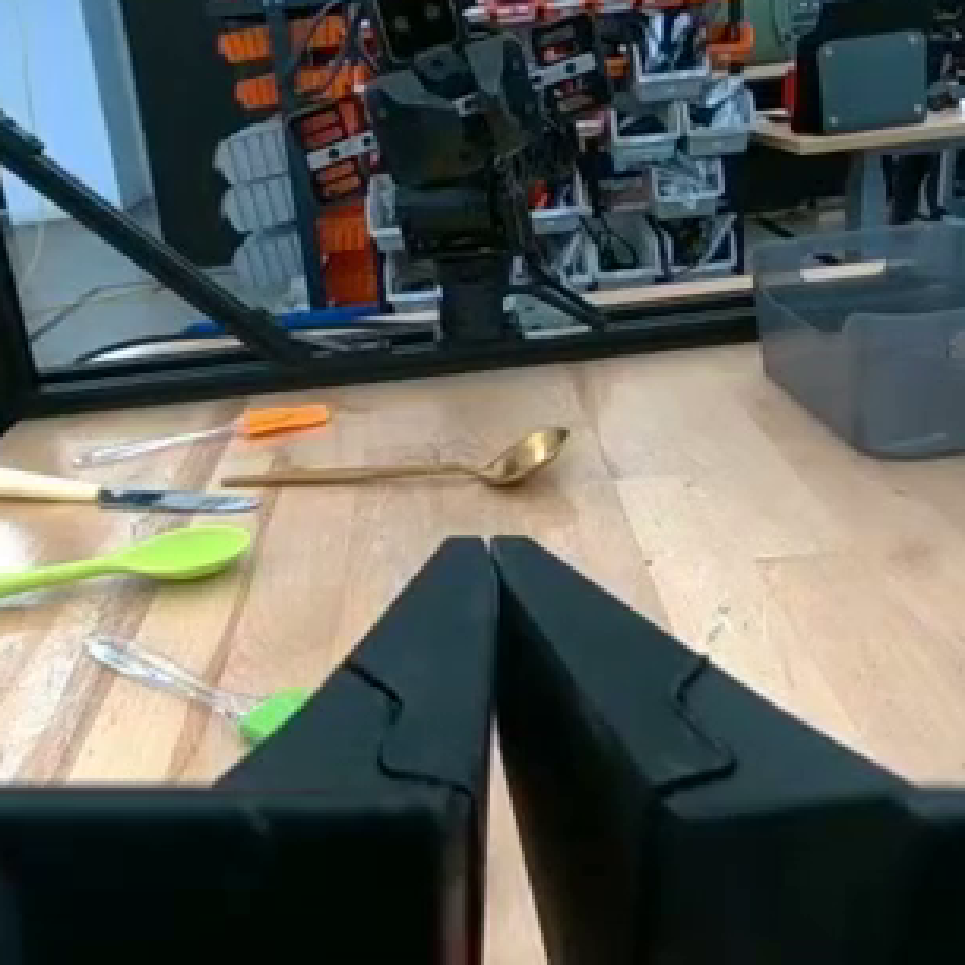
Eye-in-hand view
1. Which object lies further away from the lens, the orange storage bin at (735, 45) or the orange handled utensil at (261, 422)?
My answer is the orange storage bin.
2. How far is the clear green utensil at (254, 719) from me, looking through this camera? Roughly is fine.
Somewhere near 0.39 m.
